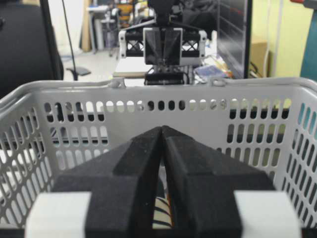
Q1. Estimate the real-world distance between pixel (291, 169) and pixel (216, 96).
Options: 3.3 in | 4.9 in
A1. 4.9 in

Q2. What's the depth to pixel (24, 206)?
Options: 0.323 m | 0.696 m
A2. 0.323 m

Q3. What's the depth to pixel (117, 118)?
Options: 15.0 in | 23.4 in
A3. 15.0 in

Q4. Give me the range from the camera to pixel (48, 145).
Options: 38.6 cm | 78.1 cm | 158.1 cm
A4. 38.6 cm

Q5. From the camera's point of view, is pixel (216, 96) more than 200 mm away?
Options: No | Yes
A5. Yes

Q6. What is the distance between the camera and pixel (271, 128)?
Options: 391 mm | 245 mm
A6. 391 mm

